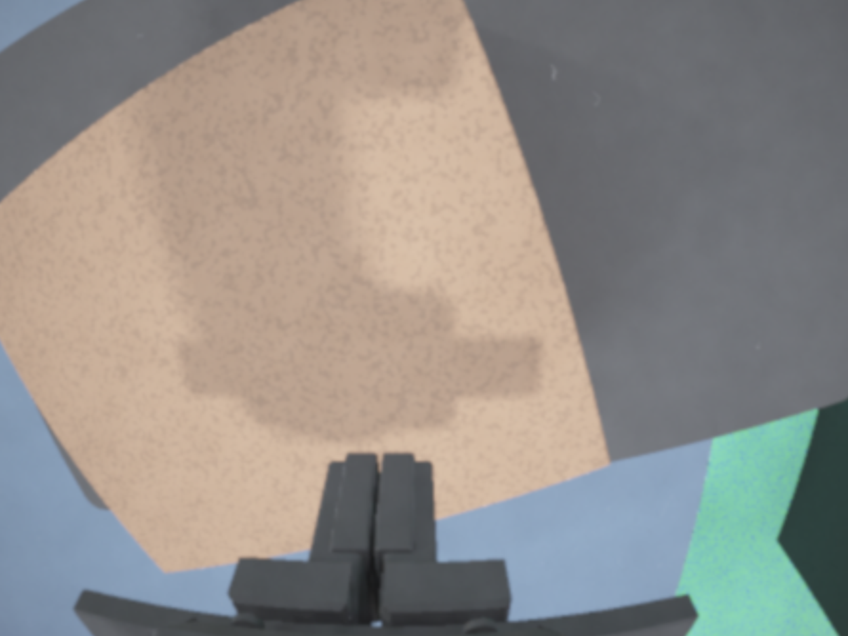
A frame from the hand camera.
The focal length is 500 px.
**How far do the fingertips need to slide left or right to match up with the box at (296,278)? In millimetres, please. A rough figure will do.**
Left by 28 millimeters.

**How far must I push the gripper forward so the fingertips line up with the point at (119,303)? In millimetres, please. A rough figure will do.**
About 54 millimeters.

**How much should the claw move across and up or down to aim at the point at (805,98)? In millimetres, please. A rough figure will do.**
Right by 215 millimeters / up by 113 millimeters.

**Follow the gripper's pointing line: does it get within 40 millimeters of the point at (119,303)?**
No.

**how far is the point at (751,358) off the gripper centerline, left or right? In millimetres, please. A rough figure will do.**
Right by 204 millimeters.

